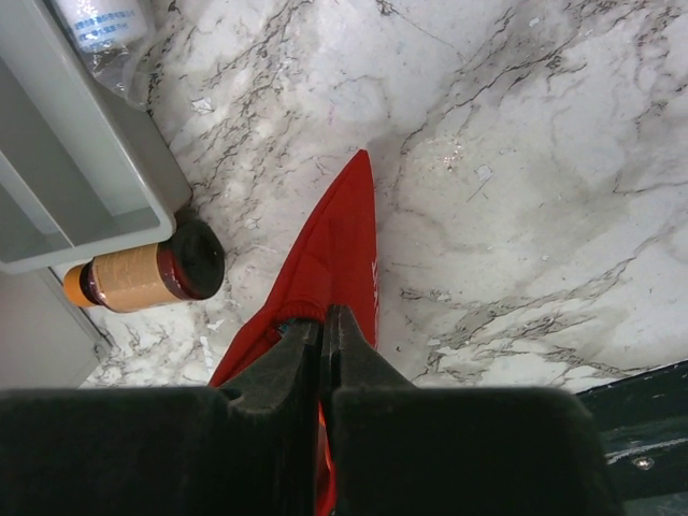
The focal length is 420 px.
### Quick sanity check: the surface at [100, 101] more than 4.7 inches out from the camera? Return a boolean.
True

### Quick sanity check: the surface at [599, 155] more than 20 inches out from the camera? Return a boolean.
False

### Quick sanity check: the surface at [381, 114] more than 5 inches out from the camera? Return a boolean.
True

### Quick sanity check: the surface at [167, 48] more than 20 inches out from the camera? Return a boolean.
False

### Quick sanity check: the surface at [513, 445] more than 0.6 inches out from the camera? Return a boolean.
True

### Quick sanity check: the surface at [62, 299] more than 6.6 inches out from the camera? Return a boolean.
True

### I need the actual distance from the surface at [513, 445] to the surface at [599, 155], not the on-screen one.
7.5 inches

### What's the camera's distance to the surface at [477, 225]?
8.5 inches

